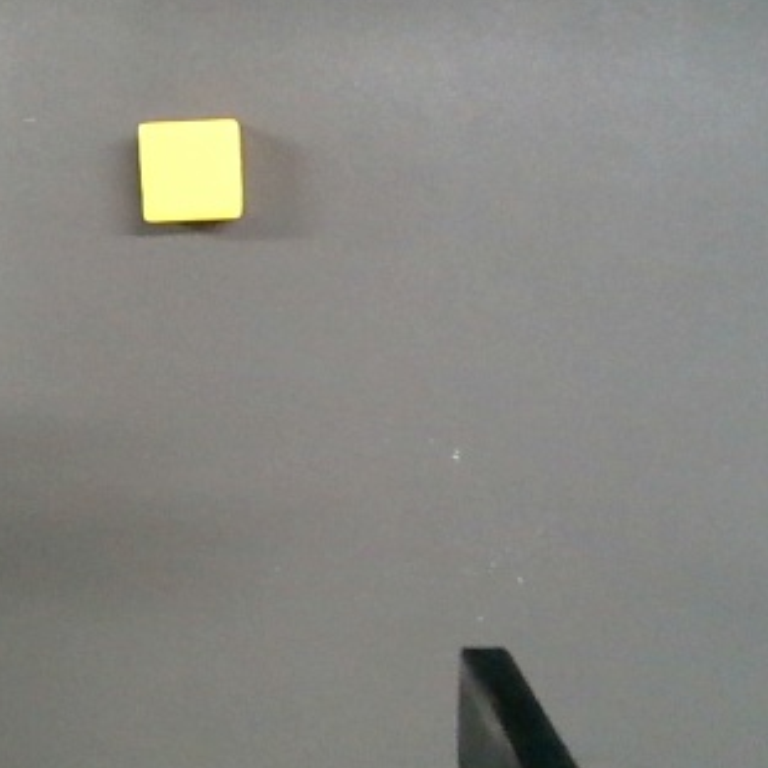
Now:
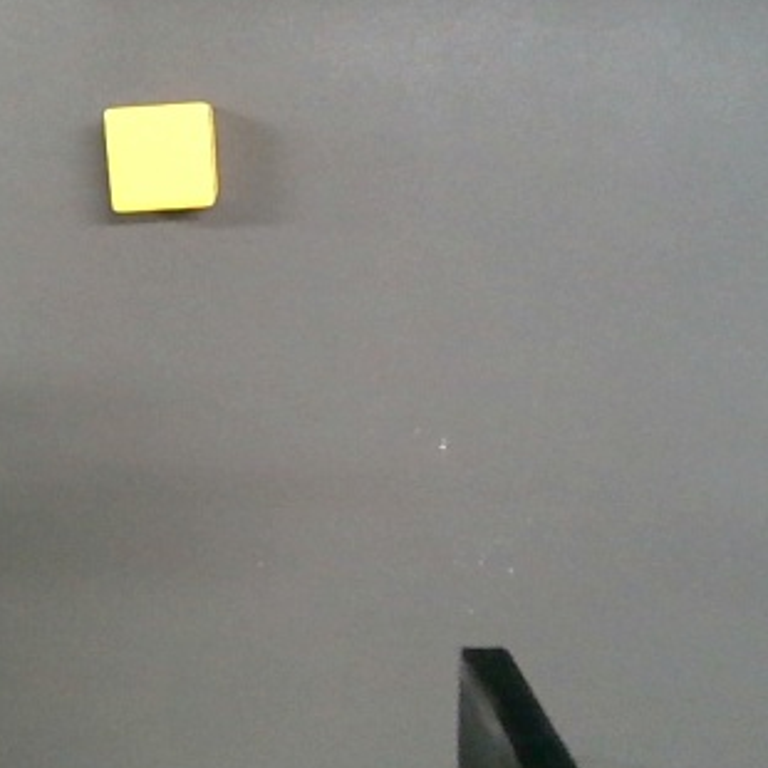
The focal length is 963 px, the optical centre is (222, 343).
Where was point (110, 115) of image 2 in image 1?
[143, 129]
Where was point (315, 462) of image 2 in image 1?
[332, 469]
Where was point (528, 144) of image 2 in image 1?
[542, 166]
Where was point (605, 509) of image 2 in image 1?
[613, 520]
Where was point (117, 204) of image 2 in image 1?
[149, 214]
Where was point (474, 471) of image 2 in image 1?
[486, 481]
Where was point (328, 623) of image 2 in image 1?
[341, 627]
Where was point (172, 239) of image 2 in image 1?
[200, 250]
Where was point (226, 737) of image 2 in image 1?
[239, 738]
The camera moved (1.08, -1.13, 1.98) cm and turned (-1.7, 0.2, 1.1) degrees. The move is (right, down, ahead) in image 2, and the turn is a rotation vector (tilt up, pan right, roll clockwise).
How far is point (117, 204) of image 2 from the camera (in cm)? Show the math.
Same point in image 1: (149, 214)
Lens distortion: small
Without the rotation = (149, 214) rotated by (1.7, -0.2, -1.1) degrees = (143, 186)
Disparity in x = 143 - 117 = 26 px
Pixels from centre = 143 - 222 = -79 px
Depth = (focal length * move right - pixels from centre * move ahead) / disparity = (963 * 1.08 - (-79) * 1.98) / 26 = (1040.04 - (-156.42)) / 26 = 1196.46 / 26 = 46.0 cm
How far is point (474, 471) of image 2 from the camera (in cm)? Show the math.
Same point in image 1: (486, 481)
Lens distortion: small
Without the rotation = (486, 481) rotated by (1.7, -0.2, -1.1) degrees = (484, 447)
Disparity in y = 447 - 471 = -24 px
Pixels from centre = 447 - 343 = 104 px
Depth = (focal length * move down - pixels from centre * move ahead) / disparity = (963 * (-1.13) - 104 * 1.98) / (-24) = (-1088.19 - 205.92) / (-24) = -1294.11 / (-24) = 53.9 cm
